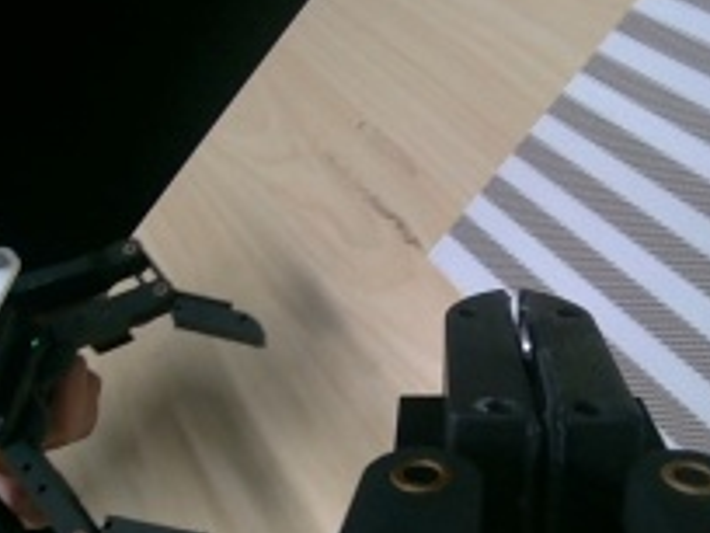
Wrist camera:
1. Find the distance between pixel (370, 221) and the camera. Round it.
15 inches
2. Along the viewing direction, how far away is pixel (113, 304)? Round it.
13 inches
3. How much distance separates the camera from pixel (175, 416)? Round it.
16 inches
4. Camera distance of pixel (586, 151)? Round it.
12 inches
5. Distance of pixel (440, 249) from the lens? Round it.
13 inches
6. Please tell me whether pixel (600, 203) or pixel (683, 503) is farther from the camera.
pixel (600, 203)
